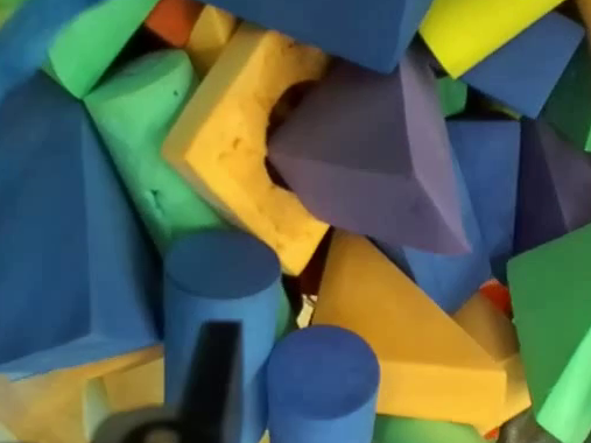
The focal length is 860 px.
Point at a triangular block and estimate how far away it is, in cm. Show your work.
Pixel: (443, 382)
Opposite edges: (323, 278), (475, 422)
Size in the image = √((475 − 323)² + (422 − 278)²) = 209 px
True size ≈ 8.4 cm
Distance = focal length × true size / size in the image = 860 × 8.4 / 209 = 34.6 cm
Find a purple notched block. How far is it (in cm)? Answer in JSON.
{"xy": [568, 184], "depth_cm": 37.0}
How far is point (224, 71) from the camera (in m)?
0.27
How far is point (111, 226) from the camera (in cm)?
27.7
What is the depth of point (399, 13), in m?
0.24
